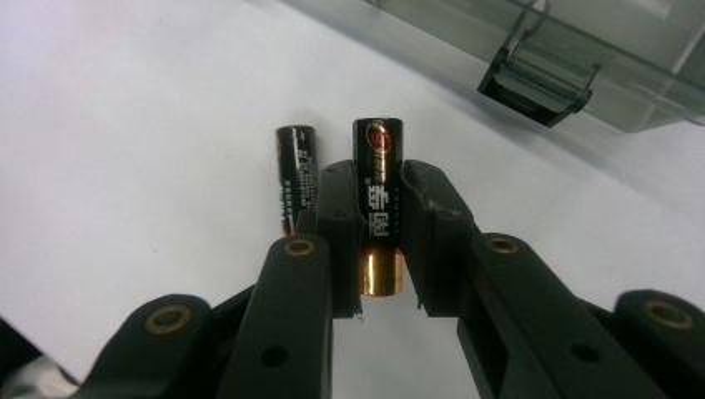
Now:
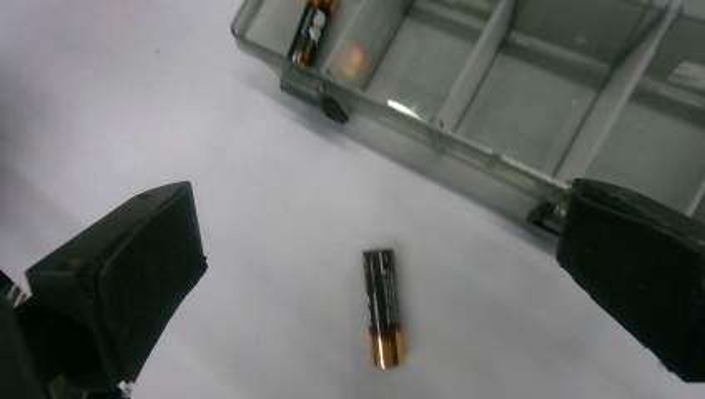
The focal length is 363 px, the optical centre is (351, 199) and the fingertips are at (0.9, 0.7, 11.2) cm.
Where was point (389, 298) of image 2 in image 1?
[306, 186]
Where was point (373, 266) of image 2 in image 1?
[286, 147]
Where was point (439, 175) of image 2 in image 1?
[376, 38]
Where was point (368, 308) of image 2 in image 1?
[280, 199]
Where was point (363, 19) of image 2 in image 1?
out of view
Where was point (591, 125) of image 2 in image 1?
out of view
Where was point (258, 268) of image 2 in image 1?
[152, 159]
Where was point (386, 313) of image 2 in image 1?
[302, 204]
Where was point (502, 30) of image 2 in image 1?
out of view
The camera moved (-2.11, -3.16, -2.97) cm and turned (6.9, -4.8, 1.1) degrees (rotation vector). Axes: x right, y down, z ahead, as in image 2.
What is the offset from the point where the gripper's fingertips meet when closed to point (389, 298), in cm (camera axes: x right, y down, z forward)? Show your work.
Same point in image 1: (306, 186)
Lens distortion: small
Corrected for the turn = (306, 186) rotated by (-6.9, 4.8, -1.1) degrees = (337, 230)
Disparity in y = 230 - 298 = -68 px
Pixels from centre = 230 - 199 = 31 px
Depth = (focal length * move down - pixels from centre * move ahead) / disparity = (363 * (-3.16) - 31 * (-2.97)) / (-68) = (-1147.08 - (-92.07)) / (-68) = -1055.01 / (-68) = 15.5 cm
Right of the camera = (x - centre x) * depth / focal length = (389 - 351) * 15.5 / 363 = 1.6 cm
Down from the camera = (y - centre y) * depth / focal length = (298 - 199) * 15.5 / 363 = 4.2 cm
Offset = (right, down, depth) - fingertips = (1.6, 4.2, 15.5) - (0.9, 0.7, 11.2) = (0.7, 3.5, 4.3) cm
Between the fingers? no
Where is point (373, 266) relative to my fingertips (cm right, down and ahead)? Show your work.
Same point in image 1: (286, 147)
Lens distortion: small
Corrected for the turn = (286, 147) rotated by (-6.9, 4.8, -1.1) degrees = (317, 192)
Disparity in y = 192 - 266 = -74 px
Pixels from centre = 192 - 199 = -7 px
Depth = (focal length * move down - pixels from centre * move ahead) / disparity = (363 * (-3.16) - (-7) * (-2.97)) / (-74) = (-1147.08 - 20.79) / (-74) = -1167.87 / (-74) = 15.8 cm
Right of the camera = (x - centre x) * depth / focal length = (373 - 351) * 15.8 / 363 = 1.0 cm
Down from the camera = (y - centre y) * depth / focal length = (266 - 199) * 15.8 / 363 = 2.9 cm
Offset = (right, down, depth) - fingertips = (1.0, 2.9, 15.8) - (0.9, 0.7, 11.2) = (0.1, 2.2, 4.6) cm
Between the fingers? no
